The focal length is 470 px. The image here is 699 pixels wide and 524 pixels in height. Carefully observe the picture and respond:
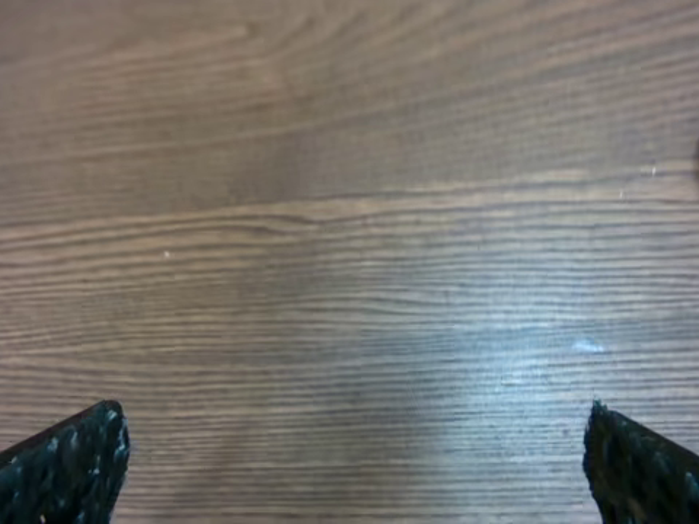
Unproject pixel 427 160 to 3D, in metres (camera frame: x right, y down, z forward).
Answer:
(0.038, -0.050, 0.232)

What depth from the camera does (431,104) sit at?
244 mm

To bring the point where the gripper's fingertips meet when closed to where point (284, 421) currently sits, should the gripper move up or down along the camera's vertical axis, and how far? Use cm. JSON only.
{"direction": "down", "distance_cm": 3.2}

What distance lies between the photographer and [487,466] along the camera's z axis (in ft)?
0.592

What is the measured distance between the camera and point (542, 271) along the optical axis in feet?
0.669

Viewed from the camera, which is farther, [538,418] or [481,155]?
[481,155]

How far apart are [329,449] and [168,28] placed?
0.262 meters

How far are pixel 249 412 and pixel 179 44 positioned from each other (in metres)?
0.220

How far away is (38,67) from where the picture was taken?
11.61 inches

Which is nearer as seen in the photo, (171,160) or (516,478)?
(516,478)

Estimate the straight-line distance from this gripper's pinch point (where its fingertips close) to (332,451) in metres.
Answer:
0.105

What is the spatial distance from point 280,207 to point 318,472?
122 millimetres

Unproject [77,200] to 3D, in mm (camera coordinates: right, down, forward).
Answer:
(-144, -33, 254)

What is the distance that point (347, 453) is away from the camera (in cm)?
18.9

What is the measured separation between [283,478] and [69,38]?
295mm

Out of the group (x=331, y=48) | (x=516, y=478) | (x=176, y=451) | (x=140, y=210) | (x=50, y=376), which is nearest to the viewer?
(x=516, y=478)

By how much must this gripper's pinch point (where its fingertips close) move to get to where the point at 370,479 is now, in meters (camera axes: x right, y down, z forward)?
(0.007, 0.052, 0.090)

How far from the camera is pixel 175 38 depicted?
0.287 m

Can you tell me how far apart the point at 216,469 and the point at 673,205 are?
0.748 feet

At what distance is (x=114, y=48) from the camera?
0.956 feet

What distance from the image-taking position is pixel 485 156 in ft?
0.750

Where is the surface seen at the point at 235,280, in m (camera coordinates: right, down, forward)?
(-0.053, 0.009, 0.224)

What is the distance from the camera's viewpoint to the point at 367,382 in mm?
198

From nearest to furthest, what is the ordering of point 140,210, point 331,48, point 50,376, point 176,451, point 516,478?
1. point 516,478
2. point 176,451
3. point 50,376
4. point 140,210
5. point 331,48

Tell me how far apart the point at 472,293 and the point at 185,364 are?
0.131 m

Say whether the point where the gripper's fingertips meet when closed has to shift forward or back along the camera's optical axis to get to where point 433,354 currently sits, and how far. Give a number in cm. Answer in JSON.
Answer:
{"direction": "forward", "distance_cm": 10.3}

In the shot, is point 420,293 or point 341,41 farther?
point 341,41
